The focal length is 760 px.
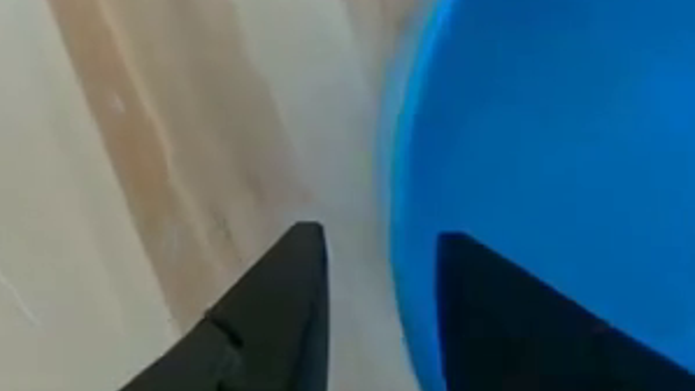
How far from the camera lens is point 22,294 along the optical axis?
0.401 ft

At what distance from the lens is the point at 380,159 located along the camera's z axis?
0.442 ft

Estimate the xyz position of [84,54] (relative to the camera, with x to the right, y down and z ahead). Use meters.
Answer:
(-0.042, -0.022, 0.117)

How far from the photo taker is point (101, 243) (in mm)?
124

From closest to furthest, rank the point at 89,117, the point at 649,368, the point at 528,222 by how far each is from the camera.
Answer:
the point at 649,368, the point at 89,117, the point at 528,222

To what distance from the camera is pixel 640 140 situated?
0.476 ft

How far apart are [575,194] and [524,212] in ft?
0.036

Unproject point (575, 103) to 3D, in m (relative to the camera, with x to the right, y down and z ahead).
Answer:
(0.042, -0.017, 0.141)

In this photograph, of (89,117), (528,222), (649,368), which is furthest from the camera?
(528,222)

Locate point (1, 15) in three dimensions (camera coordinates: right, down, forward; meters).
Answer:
(-0.053, -0.028, 0.112)

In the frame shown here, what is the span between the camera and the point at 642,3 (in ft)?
0.448

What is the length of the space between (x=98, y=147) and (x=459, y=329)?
0.065 m

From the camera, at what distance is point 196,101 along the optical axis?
123 mm

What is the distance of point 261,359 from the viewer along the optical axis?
0.225ft

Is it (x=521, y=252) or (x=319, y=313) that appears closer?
(x=319, y=313)

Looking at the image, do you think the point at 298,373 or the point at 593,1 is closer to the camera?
the point at 298,373

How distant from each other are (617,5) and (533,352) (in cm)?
8.6

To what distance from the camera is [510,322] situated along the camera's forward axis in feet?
0.258

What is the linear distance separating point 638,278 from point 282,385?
0.351ft

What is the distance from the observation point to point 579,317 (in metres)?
0.079

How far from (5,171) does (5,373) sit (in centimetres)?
3.4

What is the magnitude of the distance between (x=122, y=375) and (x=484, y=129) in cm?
7.7

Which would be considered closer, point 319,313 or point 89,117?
point 319,313
